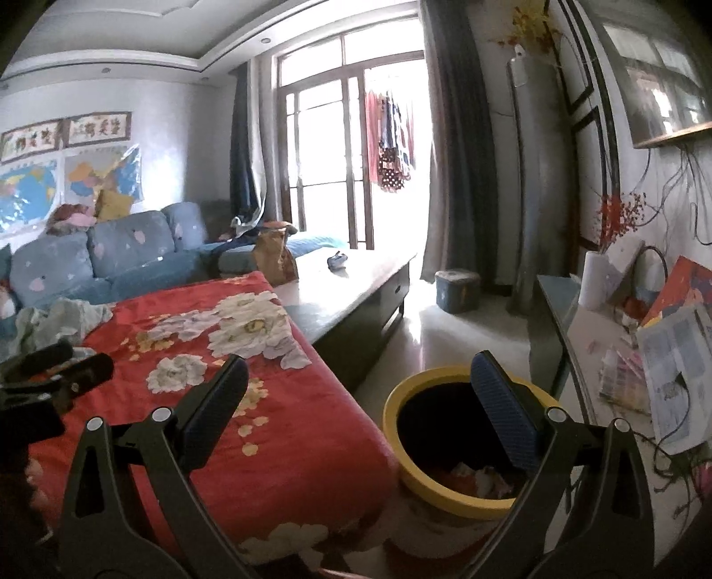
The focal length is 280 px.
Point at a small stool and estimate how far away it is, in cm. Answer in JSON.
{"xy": [458, 286], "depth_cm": 169.8}
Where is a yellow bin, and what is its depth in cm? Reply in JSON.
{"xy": [434, 495], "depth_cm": 18.3}
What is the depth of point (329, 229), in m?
2.824
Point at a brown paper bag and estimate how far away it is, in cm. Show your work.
Location: (275, 260)
Endpoints: (256, 263), (290, 252)
Size in pixels = √((290 - 256)² + (263 - 252)²) = 36 px
Actual size ≈ 16.0 cm
Distance from the camera = focal length × actual size / size in pixels = 280 × 16.0 / 36 = 124.4 cm
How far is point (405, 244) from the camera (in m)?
2.813
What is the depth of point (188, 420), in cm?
6.2
